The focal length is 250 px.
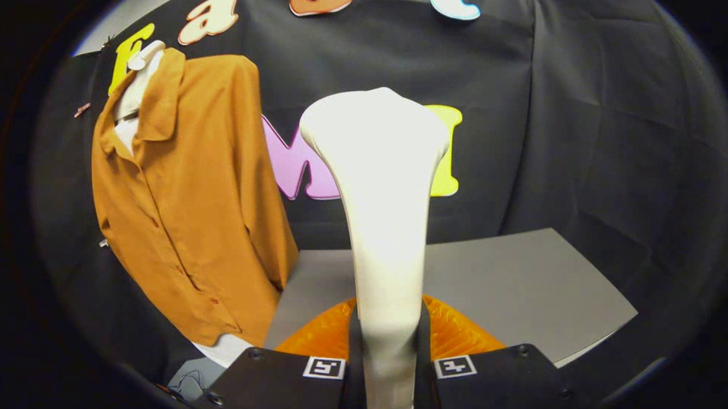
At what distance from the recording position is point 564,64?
18.70 inches

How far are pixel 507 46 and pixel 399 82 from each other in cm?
41.2

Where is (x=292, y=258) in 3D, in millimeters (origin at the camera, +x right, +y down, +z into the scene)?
(-124, 106, 399)

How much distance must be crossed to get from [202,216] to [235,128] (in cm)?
14.0

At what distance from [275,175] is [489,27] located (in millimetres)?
868

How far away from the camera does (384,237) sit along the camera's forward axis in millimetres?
114

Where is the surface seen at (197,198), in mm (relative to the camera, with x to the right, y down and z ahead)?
(-222, -6, 272)

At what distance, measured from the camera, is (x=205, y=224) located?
0.286 meters

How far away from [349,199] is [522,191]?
911mm

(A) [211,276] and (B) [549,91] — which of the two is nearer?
(A) [211,276]

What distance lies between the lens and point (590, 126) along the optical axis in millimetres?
496

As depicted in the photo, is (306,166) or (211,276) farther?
(306,166)

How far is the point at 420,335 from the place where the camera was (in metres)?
0.093

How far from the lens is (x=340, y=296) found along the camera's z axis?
33.6 cm

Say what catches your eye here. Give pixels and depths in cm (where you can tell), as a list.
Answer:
- white mannequin form [136,82]
- orange shirt [188,198]: 27.1 cm
- grey tabletop [522,288]: 29.1 cm
- white garment steamer [381,213]: 11.6 cm
- black cloth wall [597,138]: 48.8 cm

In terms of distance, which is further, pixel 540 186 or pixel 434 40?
pixel 540 186

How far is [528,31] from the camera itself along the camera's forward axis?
48.5cm

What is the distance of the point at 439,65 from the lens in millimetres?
568
